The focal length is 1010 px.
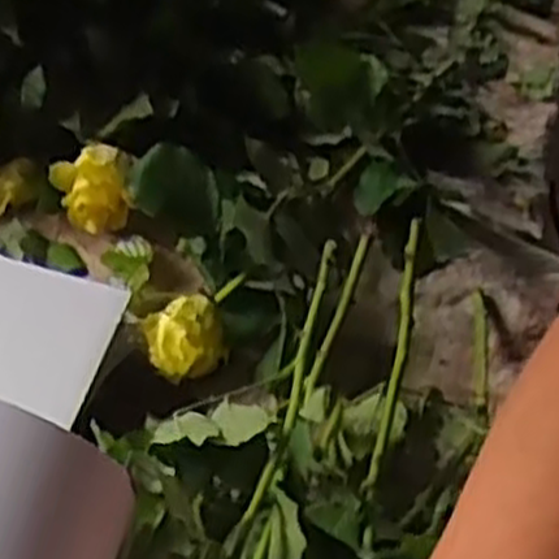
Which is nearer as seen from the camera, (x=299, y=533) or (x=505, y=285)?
(x=299, y=533)

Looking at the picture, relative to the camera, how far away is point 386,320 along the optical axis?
656 mm

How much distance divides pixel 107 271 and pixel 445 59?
41.5 cm

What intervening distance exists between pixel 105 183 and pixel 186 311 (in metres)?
0.120

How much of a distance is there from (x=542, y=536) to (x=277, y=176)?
40.3cm

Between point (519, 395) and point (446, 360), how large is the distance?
0.307 meters

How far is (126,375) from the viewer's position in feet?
1.859

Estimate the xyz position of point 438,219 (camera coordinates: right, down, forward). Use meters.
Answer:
(0.101, -0.038, 0.661)

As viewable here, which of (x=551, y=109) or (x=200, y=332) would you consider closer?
(x=200, y=332)

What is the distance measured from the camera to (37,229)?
67.8 centimetres

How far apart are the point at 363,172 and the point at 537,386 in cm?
39.7

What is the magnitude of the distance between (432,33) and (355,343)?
1.301ft

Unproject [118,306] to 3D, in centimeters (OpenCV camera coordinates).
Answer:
(-9.5, 1.6, 59.0)

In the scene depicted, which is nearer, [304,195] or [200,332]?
[200,332]

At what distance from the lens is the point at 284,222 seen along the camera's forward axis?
642 millimetres

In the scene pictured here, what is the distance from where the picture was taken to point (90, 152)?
0.663 m

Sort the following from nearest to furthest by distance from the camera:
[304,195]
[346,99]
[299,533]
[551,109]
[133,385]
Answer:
[299,533]
[133,385]
[304,195]
[346,99]
[551,109]

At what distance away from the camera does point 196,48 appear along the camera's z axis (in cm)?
76.9

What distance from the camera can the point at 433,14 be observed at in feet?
3.120

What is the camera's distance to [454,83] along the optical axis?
0.845m

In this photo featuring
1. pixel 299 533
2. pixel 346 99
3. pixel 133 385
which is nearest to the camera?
pixel 299 533

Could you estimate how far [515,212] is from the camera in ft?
2.488

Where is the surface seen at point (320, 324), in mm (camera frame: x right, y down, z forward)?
(27, 30, 670)
